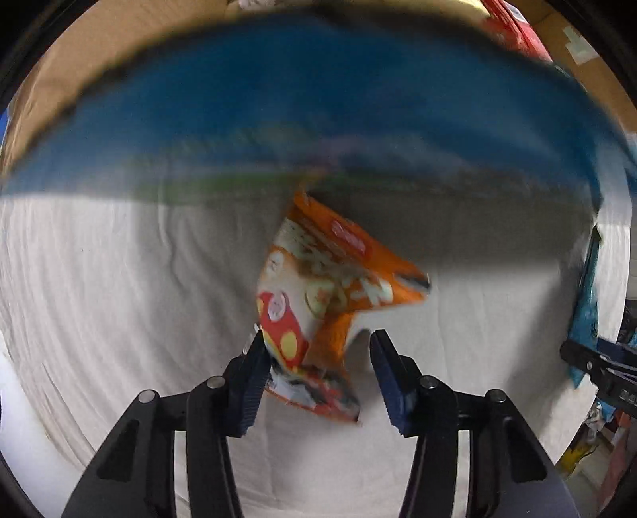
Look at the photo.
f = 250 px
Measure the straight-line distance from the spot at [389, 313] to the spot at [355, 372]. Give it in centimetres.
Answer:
Best guess: 3.6 cm.
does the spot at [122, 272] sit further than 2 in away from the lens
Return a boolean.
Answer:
True
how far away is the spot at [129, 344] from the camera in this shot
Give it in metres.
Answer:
The spot at [129, 344] sits about 0.119 m away.
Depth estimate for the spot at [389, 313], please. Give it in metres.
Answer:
Close to 0.114 m.
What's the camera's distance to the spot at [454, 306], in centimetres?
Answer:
Approximately 11.4 cm.
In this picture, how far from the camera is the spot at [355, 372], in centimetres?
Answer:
Depth: 11.9 cm.
